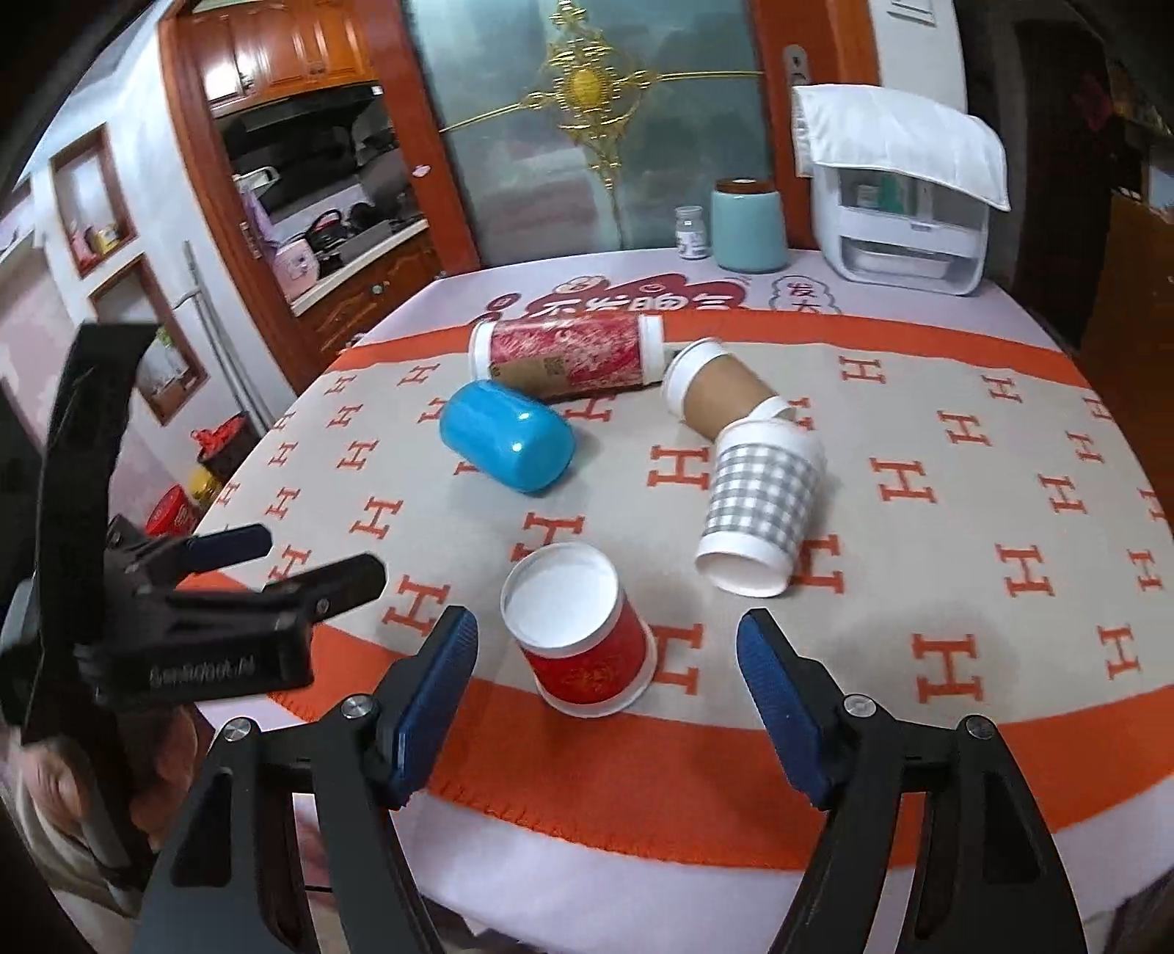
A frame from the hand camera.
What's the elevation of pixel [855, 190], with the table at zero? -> Its height is 14.1 centimeters.
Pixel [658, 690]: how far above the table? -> Its height is 0.0 centimeters.
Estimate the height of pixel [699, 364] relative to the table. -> It's 6.6 centimeters up.
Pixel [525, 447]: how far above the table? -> It's 4.8 centimeters up.
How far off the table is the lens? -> It's 24.4 centimeters up.
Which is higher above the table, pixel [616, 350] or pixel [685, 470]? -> Pixel [616, 350] is higher.
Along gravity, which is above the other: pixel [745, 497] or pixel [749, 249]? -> It's pixel [745, 497].
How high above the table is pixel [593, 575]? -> Its height is 7.6 centimeters.
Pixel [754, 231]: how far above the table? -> It's 6.5 centimeters up.
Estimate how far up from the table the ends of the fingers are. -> The drop is 12.4 centimeters.
